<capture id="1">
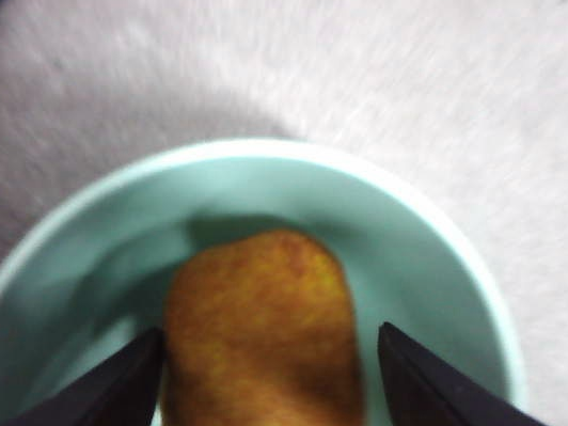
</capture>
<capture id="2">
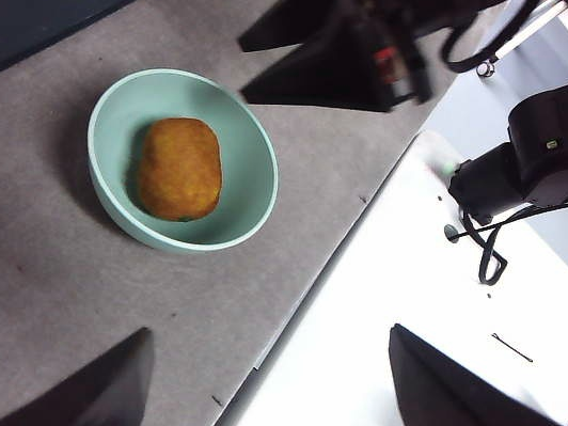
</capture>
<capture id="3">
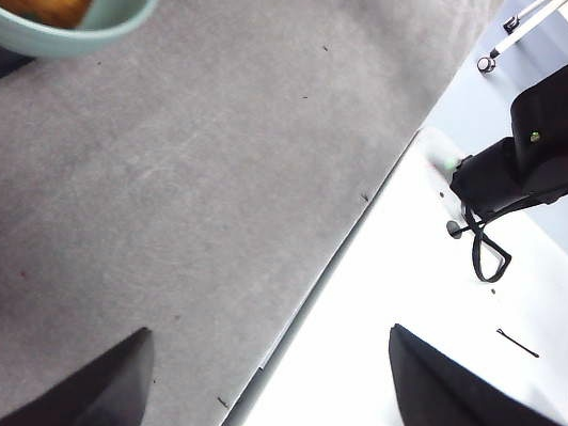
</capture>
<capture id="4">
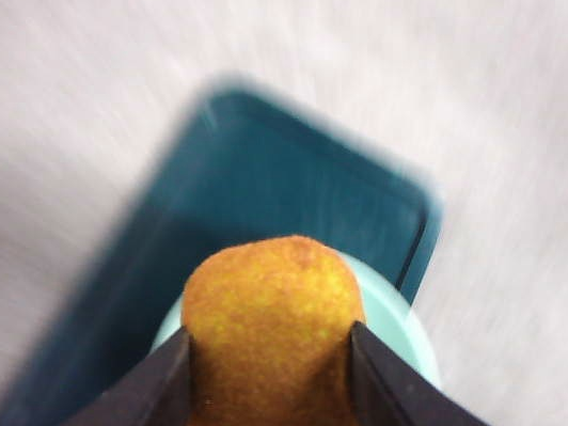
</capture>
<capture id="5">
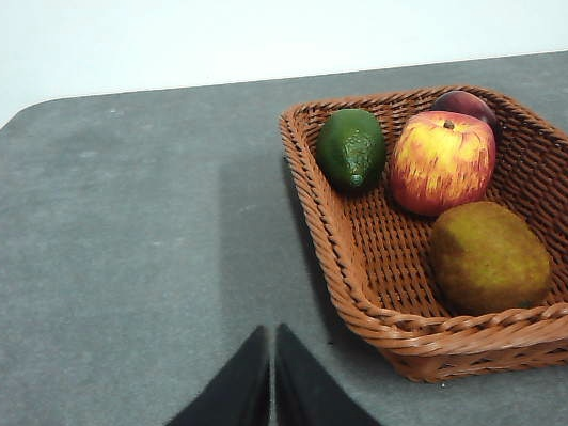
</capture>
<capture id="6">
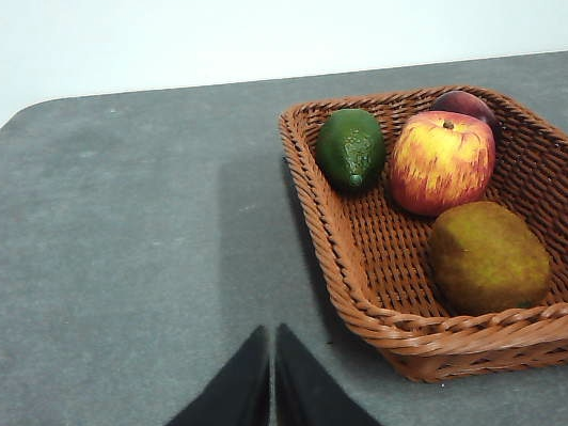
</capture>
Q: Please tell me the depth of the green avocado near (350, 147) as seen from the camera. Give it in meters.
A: 0.367 metres
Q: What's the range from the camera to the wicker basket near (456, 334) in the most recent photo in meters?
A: 0.200 metres
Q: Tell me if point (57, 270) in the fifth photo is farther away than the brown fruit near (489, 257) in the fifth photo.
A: yes
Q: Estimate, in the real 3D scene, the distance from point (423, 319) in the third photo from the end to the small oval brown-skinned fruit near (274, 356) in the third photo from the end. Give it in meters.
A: 0.188 metres
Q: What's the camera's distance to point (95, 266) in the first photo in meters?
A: 0.121 metres
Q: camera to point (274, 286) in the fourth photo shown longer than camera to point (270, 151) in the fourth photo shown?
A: no
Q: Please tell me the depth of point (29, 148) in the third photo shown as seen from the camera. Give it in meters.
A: 0.301 metres
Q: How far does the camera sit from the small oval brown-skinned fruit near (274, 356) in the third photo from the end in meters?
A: 0.109 metres
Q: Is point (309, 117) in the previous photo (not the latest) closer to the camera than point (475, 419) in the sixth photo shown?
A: no
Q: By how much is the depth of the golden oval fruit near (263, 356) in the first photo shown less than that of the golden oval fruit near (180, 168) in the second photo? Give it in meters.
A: 0.196 metres
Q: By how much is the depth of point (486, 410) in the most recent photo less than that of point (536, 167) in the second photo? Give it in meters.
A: 0.165 metres
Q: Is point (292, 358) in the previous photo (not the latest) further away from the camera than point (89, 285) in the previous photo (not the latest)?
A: no
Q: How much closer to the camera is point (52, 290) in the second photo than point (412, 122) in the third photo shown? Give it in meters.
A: 0.241 metres
